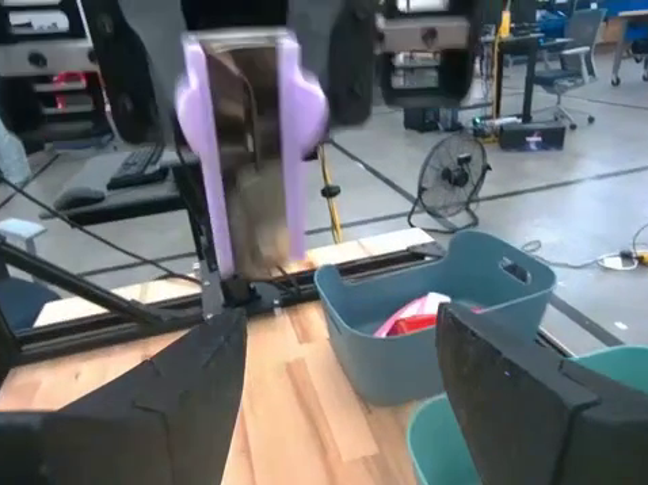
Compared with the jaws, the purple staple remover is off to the left.
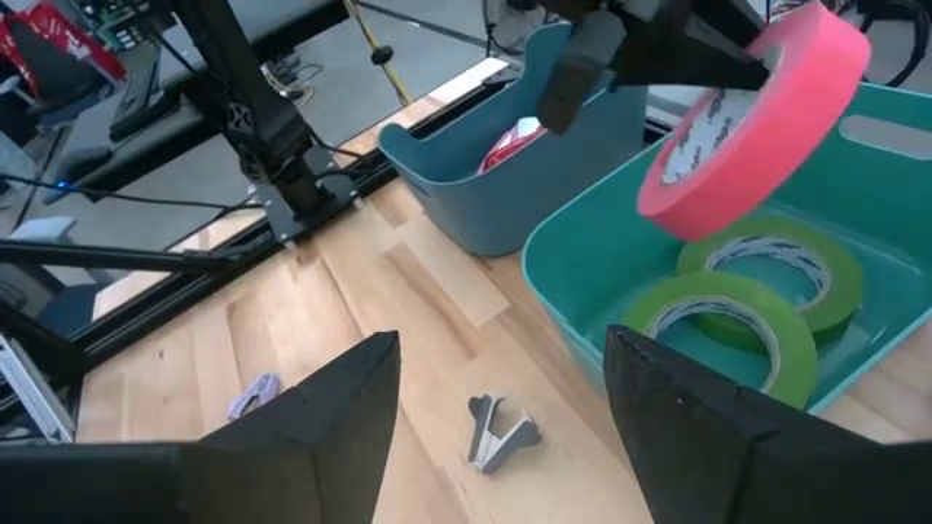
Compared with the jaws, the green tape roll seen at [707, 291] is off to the right.
